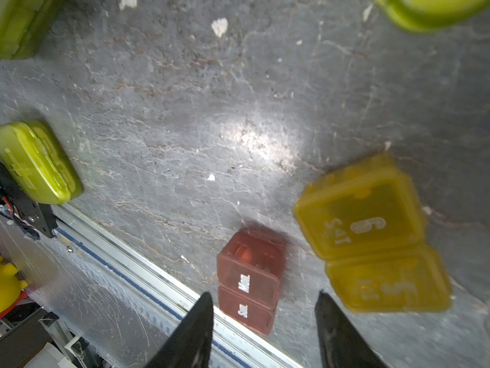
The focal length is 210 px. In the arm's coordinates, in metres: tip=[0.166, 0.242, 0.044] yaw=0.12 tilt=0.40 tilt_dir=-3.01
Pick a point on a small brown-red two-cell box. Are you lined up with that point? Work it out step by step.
Small brown-red two-cell box: at (248, 279)
Where the gripper would land: (292, 248)
Gap right in the image ≈ -0.020 m
Gap up in the image ≈ -0.013 m
Image right, in the arm's axes = (cos(yaw), sin(yaw)) = (cos(0.12), sin(0.12)) = (0.993, 0.120)
Image up, in the arm's axes = (-sin(yaw), cos(yaw)) = (-0.120, 0.993)
Move = gap right · image right + gap up · image up = -0.020 · (0.993, 0.120) + (-0.013) · (-0.120, 0.993) = (-0.018, -0.015) m
Target = tip + move = (0.166, 0.242) + (-0.018, -0.015) = (0.148, 0.227) m
Length of the move = √((-0.018)² + (-0.015)²) = 0.023 m
Lined up (within 0.02 m)? 0.023 ≥ 0.02, so no
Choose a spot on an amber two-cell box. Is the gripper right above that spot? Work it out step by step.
Amber two-cell box: at (366, 235)
Where the gripper would land: (292, 248)
Gap right in the image ≈ 0.034 m
Gap up in the image ≈ 0.038 m
Image right, in the arm's axes = (cos(yaw), sin(yaw)) = (cos(0.12), sin(0.12)) = (0.993, 0.120)
Image up, in the arm's axes = (-sin(yaw), cos(yaw)) = (-0.120, 0.993)
Move = gap right · image right + gap up · image up = 0.034 · (0.993, 0.120) + 0.038 · (-0.120, 0.993) = (0.029, 0.042) m
Target = tip + move = (0.166, 0.242) + (0.029, 0.042) = (0.195, 0.284) m
Length of the move = √(0.029² + 0.042²) = 0.051 m
Lined up (within 0.02 m)? 0.051 ≥ 0.02, so no
